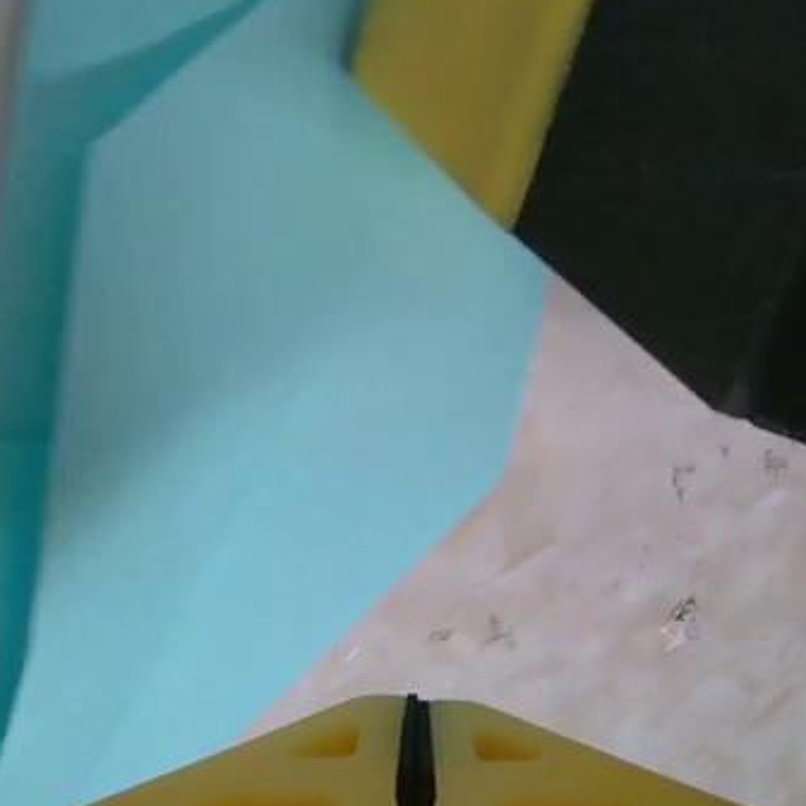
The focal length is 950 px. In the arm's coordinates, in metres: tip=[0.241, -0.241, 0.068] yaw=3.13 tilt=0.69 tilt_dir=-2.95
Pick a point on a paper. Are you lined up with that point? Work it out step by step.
Paper: at (260, 368)
Where the gripper would land if lowered straight down: (171, 538)
Error right in the picture: about 0.016 m
Error up in the picture: about 0.022 m
Picture right, in the arm's axes = (cos(yaw), sin(yaw)) = (cos(3.13), sin(3.13)) = (-1.000, 0.012)
Picture up, in the arm's axes = (-sin(yaw), cos(yaw)) = (-0.012, -1.000)
Move = error right * picture right + error up * picture up = 0.016 * (-1.000, 0.012) + 0.022 * (-0.012, -1.000) = (-0.016, -0.022) m
Goal = tip + move = (0.241, -0.241) + (-0.016, -0.022) = (0.225, -0.263) m
Distance to move = sqrt((-0.016)^2 + (-0.022)^2) = 0.027 m
Lined up (within 0.02 m)? 0.027 >= 0.02, so no
